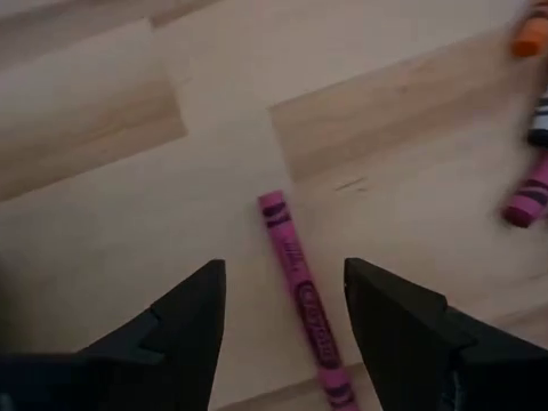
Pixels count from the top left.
true distance the spot at pixel (236, 170) to the spot at pixel (262, 290): 1.7 in.
the magenta crayon at pixel (299, 290) distance from viewpoint: 4.9 in.
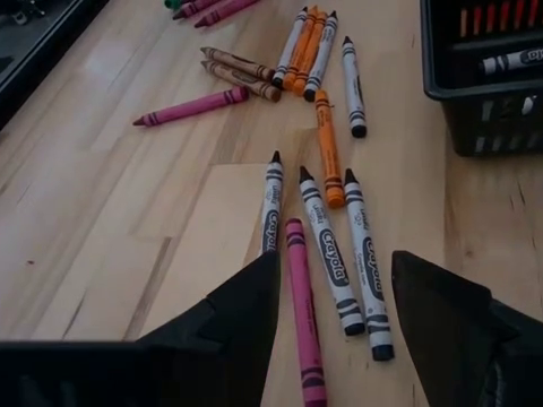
true distance the pink crayon at pixel (304, 305) to the spot at pixel (376, 98): 5.1 in.
the spot at pixel (343, 72) distance from viewpoint: 9.0 in.
